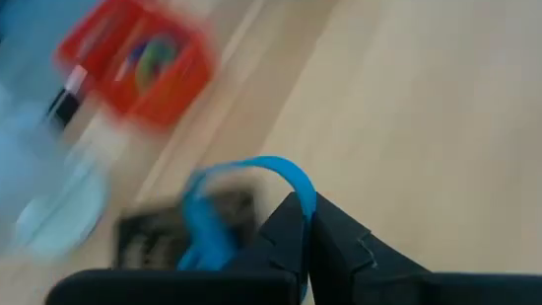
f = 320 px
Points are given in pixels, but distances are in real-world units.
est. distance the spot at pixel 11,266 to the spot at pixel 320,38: 381 millimetres
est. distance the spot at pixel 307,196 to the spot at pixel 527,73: 237 millimetres
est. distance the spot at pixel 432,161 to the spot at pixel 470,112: 49 millimetres
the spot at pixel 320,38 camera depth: 306 millimetres
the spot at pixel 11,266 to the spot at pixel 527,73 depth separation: 81 millimetres
